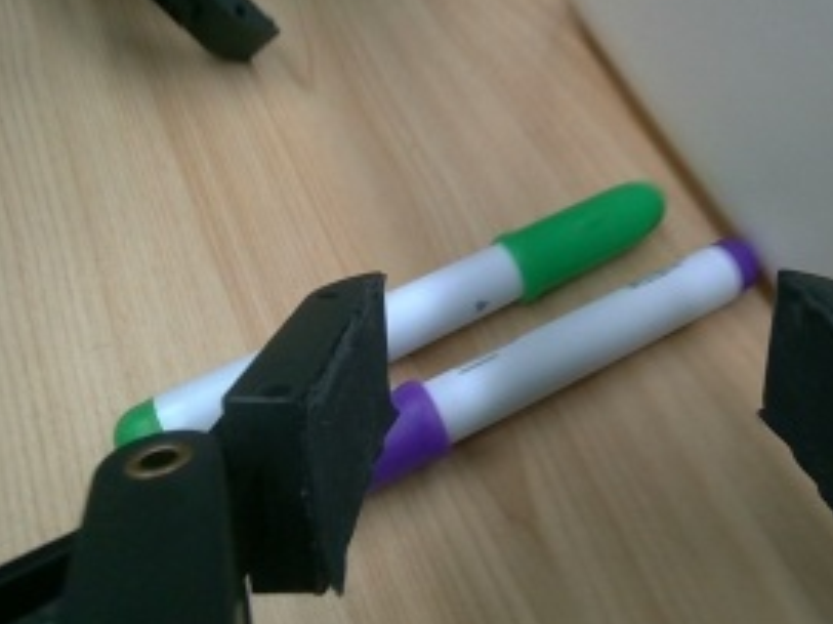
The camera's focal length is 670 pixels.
For the green cap at x=582, y=235, the width is 1.5 cm.
In the depth comparison of the green cap at x=582, y=235 and the purple cap at x=416, y=447, the closer one is the purple cap.
The camera sees the green marker at x=542, y=253 at a depth of 15.8 cm.
